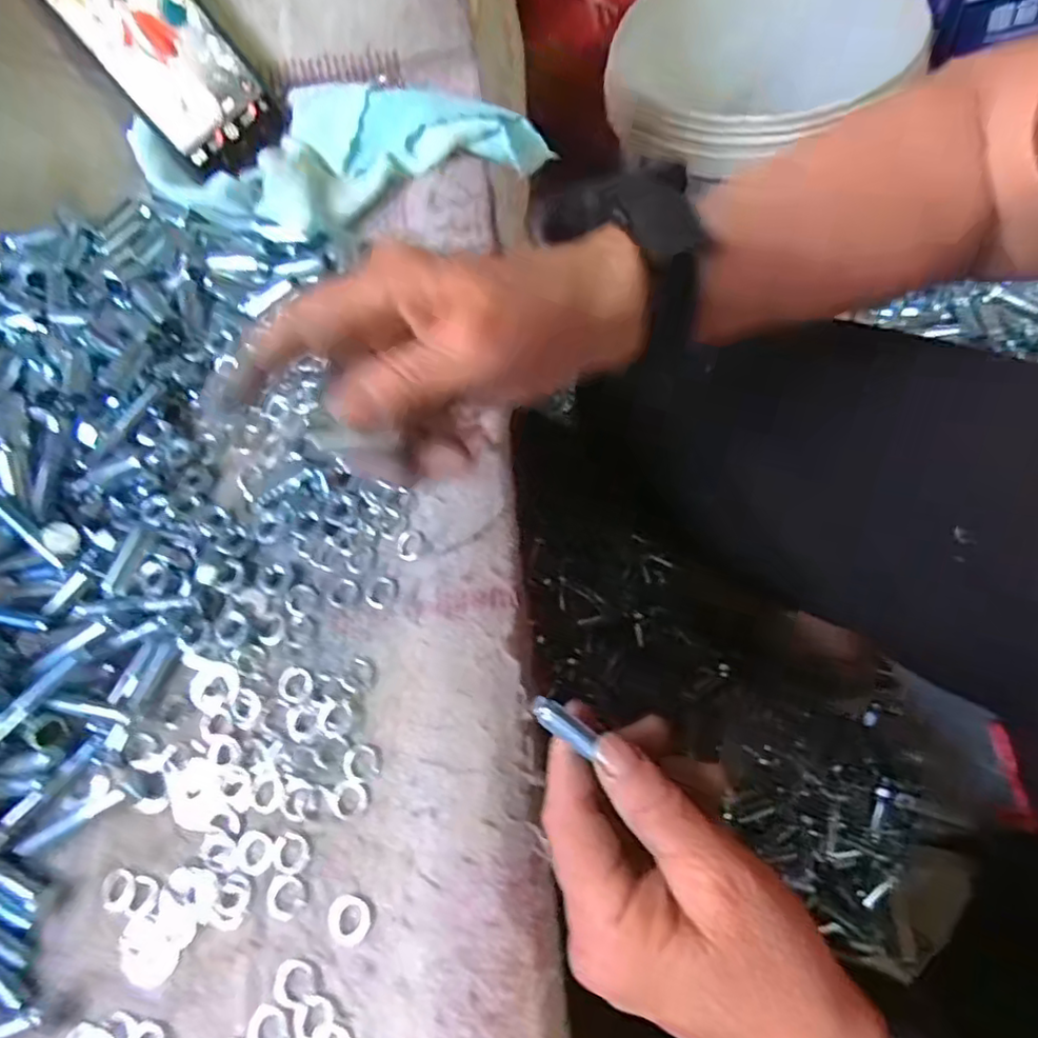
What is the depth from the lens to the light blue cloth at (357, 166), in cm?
40.2
